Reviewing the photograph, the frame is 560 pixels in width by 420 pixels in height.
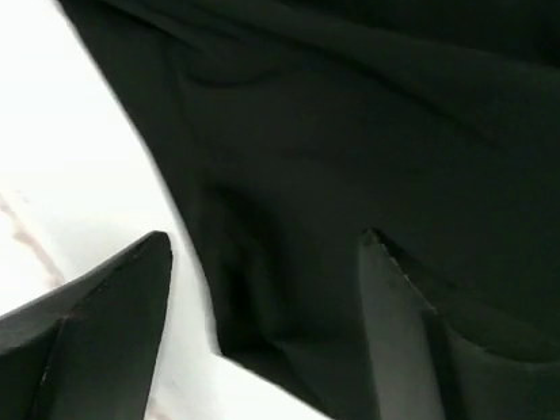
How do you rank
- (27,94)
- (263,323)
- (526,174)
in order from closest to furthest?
(526,174) → (263,323) → (27,94)

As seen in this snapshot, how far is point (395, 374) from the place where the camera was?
103 millimetres

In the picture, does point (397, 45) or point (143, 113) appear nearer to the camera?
point (397, 45)

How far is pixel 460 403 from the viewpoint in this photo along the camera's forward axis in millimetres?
65

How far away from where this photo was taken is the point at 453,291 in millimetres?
98

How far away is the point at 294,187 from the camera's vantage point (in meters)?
0.281

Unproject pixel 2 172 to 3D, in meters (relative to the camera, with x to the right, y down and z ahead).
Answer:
(-0.182, -0.025, 0.350)

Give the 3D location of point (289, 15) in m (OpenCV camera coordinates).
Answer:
(0.005, -0.100, 0.270)

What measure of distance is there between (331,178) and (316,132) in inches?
0.98

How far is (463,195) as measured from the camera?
26.7cm

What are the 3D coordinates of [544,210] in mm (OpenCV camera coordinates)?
(129, 0, 261)

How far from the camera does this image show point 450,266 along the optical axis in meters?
0.272

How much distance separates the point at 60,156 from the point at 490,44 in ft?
0.852

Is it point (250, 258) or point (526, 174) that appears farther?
point (250, 258)

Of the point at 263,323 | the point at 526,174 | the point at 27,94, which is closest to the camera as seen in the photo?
the point at 526,174

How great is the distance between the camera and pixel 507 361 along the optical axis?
0.059 metres

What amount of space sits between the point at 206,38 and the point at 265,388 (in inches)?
7.76

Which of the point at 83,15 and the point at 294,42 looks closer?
the point at 294,42

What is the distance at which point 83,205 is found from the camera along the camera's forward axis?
335 mm

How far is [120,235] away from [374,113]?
6.71 inches

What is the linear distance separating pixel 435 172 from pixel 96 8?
0.215 meters

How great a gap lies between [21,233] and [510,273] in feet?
0.967

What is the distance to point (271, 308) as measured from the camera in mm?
294
